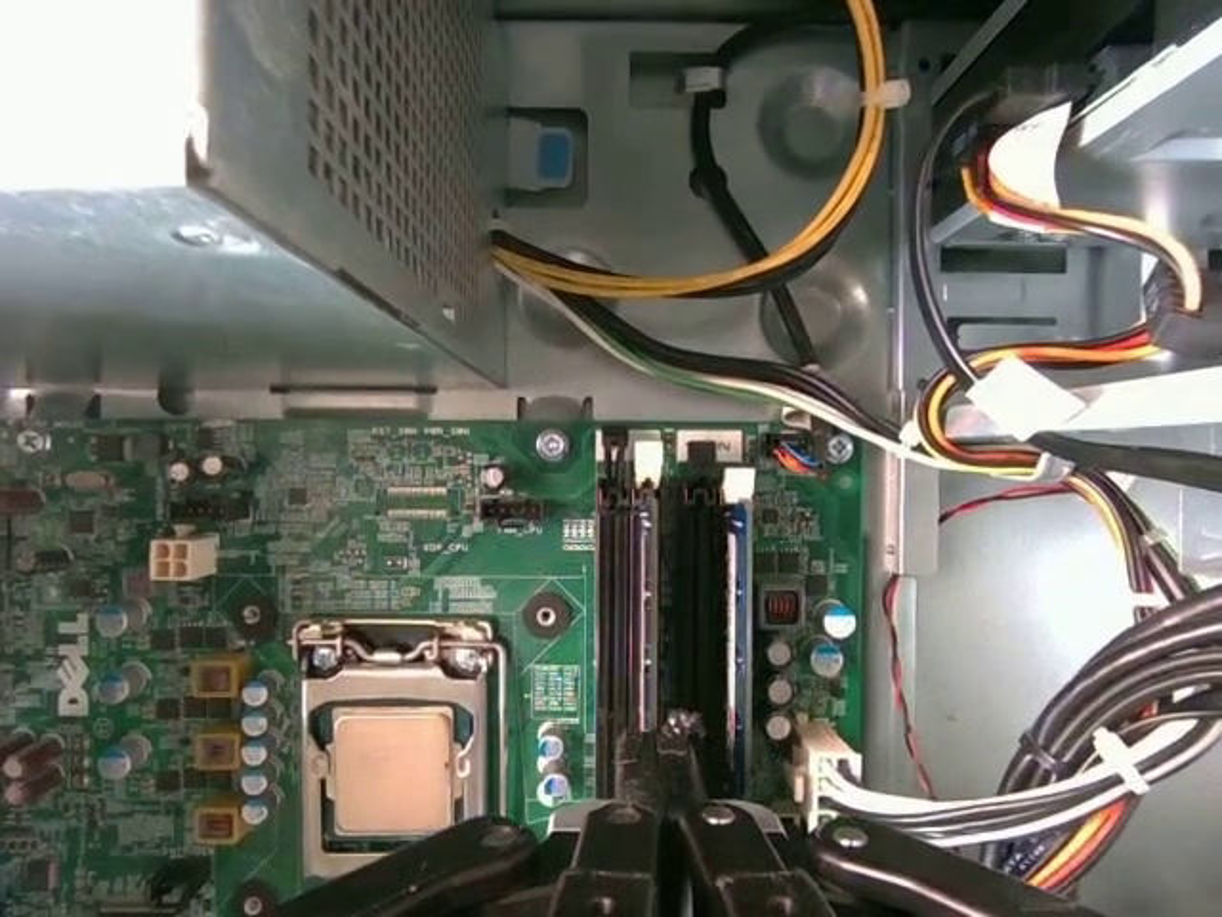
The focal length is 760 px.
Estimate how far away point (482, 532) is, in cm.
19.2
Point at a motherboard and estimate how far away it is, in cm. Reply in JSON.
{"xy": [384, 518], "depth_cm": 19.2}
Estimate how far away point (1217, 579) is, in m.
0.141
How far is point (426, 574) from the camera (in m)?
0.192
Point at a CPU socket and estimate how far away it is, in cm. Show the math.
Pixel: (392, 767)
Endpoints: (302, 749), (506, 739)
Size in the image = sqrt((506 - 302)**2 + (749 - 739)**2) = 204 px
True size ~ 5.0 cm
Distance = focal length * true size / size in the image = 760 * 5.0 / 204 = 18.6 cm
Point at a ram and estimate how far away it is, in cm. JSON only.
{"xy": [634, 595], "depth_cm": 17.7}
